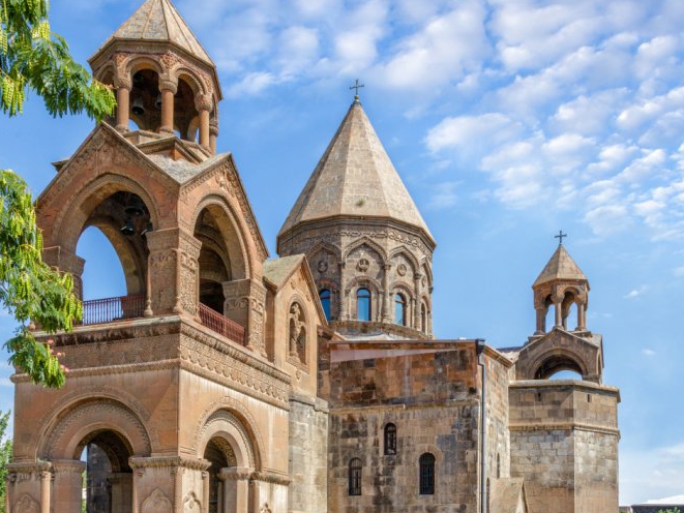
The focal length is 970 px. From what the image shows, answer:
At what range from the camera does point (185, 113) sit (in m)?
23.7

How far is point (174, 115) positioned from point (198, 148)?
1934mm

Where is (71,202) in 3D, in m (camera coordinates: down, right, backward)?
(-1.14, -5.67, -20.61)

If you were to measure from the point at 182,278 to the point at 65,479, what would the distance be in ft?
15.1

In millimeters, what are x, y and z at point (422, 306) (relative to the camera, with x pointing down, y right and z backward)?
(1637, 2633, -31681)

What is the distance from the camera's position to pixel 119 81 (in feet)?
69.6

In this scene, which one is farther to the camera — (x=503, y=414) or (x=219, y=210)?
(x=503, y=414)

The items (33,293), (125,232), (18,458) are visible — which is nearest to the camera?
(33,293)

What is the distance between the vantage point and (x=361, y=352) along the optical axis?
2589 centimetres

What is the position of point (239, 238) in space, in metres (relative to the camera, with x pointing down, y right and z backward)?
(-0.40, -2.29, -21.89)

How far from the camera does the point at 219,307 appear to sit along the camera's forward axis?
2553 centimetres

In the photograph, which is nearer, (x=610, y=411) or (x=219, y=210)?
(x=219, y=210)

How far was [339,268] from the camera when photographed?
30.5 meters

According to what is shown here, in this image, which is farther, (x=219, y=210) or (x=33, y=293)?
(x=219, y=210)

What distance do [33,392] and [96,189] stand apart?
436cm

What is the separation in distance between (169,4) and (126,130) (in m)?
3.64

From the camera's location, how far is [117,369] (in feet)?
62.8

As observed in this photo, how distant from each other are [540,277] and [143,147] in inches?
742

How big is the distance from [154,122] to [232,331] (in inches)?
224

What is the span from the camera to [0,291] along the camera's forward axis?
31.7ft

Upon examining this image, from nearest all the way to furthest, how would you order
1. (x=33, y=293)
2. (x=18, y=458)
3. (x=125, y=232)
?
(x=33, y=293)
(x=18, y=458)
(x=125, y=232)

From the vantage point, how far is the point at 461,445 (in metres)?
24.4

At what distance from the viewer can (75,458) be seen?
19.5m
